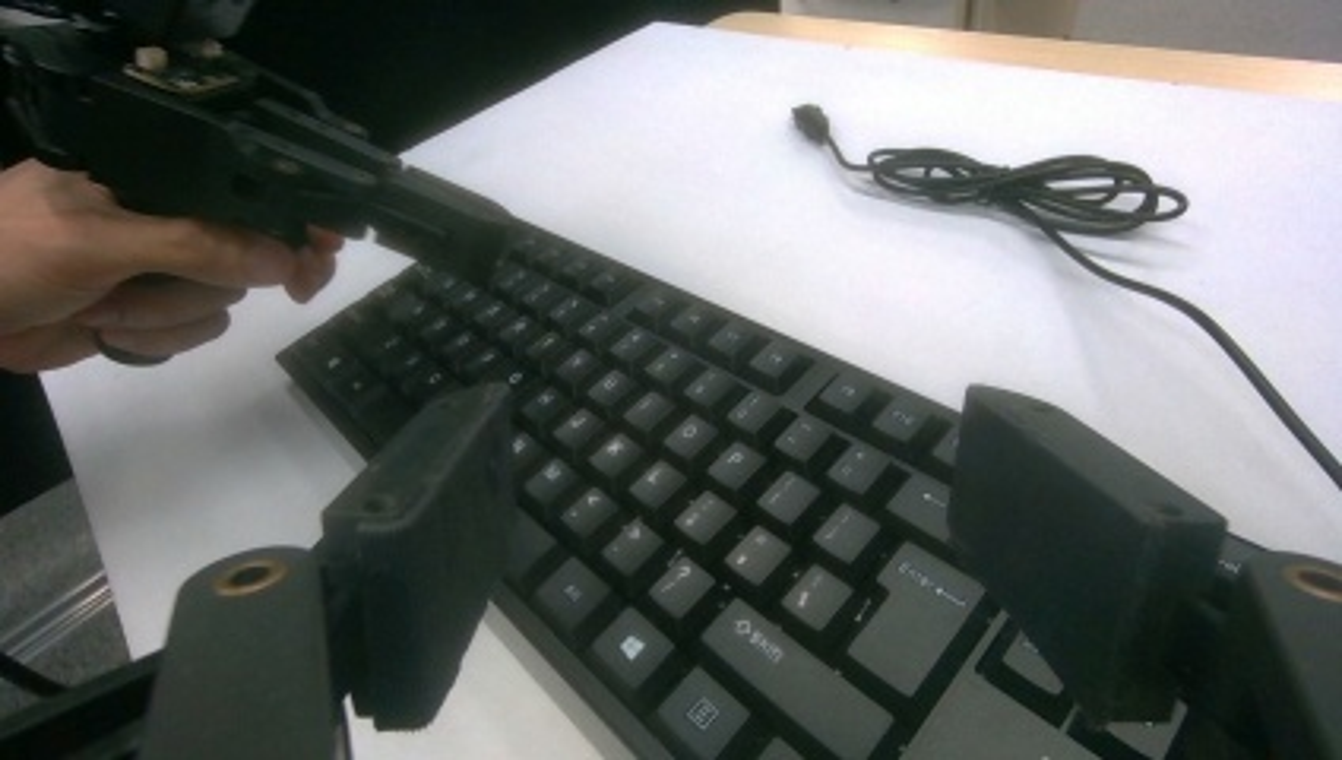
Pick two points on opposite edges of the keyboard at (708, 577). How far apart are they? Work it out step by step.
True size ≈ 12.6 cm
Edge pixels: (584, 691), (914, 391)
Size in pixels = sqrt((914 - 584)^2 + (691 - 391)^2) = 446 px
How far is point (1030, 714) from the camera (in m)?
0.143
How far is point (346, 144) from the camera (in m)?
0.225
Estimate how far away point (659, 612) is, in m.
0.175
